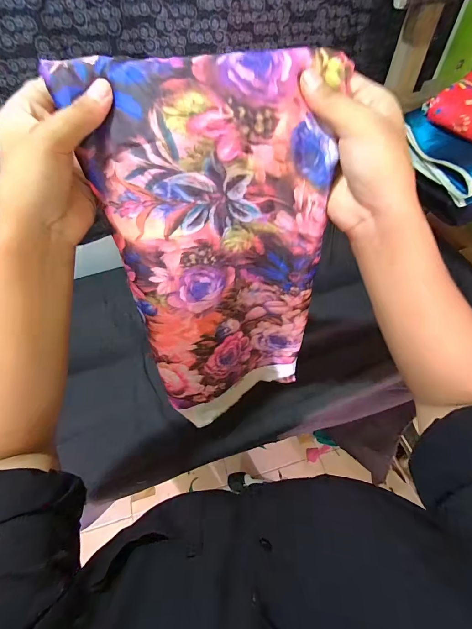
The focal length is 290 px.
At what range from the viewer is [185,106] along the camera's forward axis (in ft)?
0.632

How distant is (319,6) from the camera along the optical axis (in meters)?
0.597

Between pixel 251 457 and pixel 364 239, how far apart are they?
1.235 meters

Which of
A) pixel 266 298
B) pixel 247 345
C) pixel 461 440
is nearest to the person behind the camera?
pixel 461 440

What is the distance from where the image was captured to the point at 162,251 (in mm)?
256

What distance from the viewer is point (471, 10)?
68.9cm

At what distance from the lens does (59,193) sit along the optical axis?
0.631 ft

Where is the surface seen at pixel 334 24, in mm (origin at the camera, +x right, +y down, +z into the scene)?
(211, -619, 626)

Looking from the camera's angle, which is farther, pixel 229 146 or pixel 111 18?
pixel 111 18

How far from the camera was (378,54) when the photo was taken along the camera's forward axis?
26.81 inches

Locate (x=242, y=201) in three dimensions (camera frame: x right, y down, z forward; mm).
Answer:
(6, -94, 244)

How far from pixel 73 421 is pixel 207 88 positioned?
1.611 feet

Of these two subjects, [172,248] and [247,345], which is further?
[247,345]

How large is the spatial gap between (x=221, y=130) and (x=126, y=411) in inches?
18.33

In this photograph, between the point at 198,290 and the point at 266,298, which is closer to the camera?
the point at 198,290

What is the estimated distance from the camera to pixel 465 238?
2.194 feet

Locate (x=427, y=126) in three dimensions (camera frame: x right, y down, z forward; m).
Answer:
(0.325, -0.318, 0.496)

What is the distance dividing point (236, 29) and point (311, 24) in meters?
0.171

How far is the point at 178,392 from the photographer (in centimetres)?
39.0

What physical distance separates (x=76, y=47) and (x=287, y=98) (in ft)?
1.870

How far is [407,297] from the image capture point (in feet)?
0.751

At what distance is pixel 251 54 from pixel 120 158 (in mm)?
111

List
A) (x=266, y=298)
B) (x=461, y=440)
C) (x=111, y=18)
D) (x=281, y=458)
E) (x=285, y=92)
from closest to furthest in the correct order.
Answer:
(x=285, y=92), (x=461, y=440), (x=266, y=298), (x=111, y=18), (x=281, y=458)
